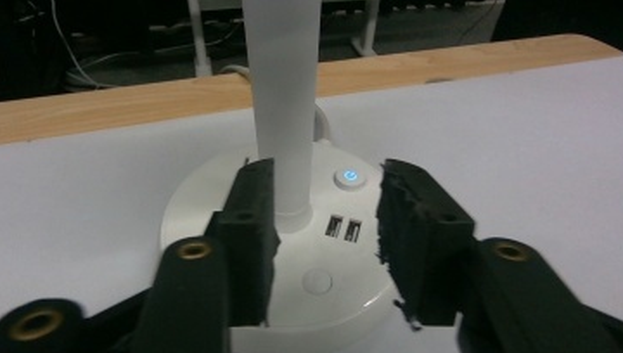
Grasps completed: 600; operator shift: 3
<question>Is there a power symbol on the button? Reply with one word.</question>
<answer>Yes</answer>
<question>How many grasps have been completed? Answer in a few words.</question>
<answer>600 grasps</answer>
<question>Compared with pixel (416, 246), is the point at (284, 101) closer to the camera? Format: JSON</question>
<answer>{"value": false}</answer>
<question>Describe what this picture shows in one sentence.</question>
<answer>A black two-fingered gripper is positioned over the round white base of a device with an upright post, a lit blue button and two USB-style ports, standing on a white-covered table.</answer>
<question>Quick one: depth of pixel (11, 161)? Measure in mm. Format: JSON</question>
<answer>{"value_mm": 237}</answer>
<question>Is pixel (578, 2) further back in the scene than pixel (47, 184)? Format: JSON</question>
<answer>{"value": true}</answer>
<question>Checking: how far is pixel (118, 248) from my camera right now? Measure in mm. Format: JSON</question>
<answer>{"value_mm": 192}</answer>
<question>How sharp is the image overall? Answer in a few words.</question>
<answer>Somewhat soft and grainy</answer>
